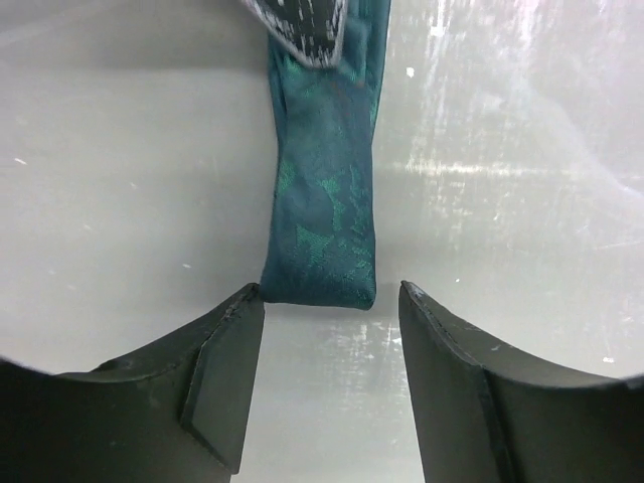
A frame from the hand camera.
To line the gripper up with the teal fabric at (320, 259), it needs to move 0.3 cm left.
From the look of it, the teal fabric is 12.8 cm from the camera.
